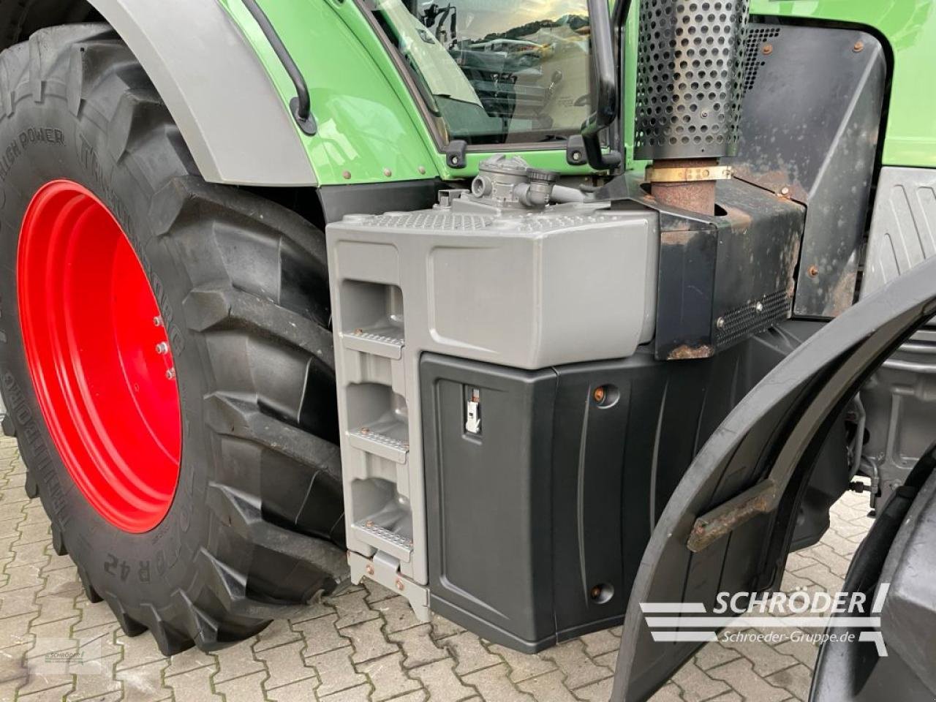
Estimate the distance from the camera to point (219, 23). [m] Digits only. 2.96
Need depth of the hydraulic fitting on tank at (518, 186) from the camera. [m] Digits only. 2.74
Give an estimate of the distance between the hydraulic fitting on tank at (518, 186) and the red wheel rim at (99, 355). [m] Digits only. 1.96
